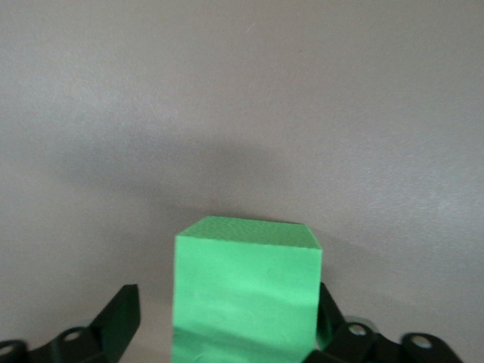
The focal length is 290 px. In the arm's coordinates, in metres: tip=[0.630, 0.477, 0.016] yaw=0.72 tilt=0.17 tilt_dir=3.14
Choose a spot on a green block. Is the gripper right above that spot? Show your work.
Green block: pixel (245, 291)
Where the gripper would land: (224, 289)
Gap right in the picture ≈ 0.017 m
Gap up in the picture ≈ 0.017 m
Picture right, in the arm's axes = (cos(yaw), sin(yaw)) = (cos(0.72), sin(0.72)) = (0.752, 0.659)
Picture up, in the arm's axes = (-sin(yaw), cos(yaw)) = (-0.659, 0.752)
Move = gap right × picture right + gap up × picture up = 0.017 × (0.752, 0.659) + 0.017 × (-0.659, 0.752) = (0.002, 0.024) m
Target = tip + move = (0.630, 0.477) + (0.002, 0.024) = (0.632, 0.501) m
Length of the move = √(0.002² + 0.024²) = 0.024 m
Lined up (within 0.02 m)? 0.024 ≥ 0.02, so no
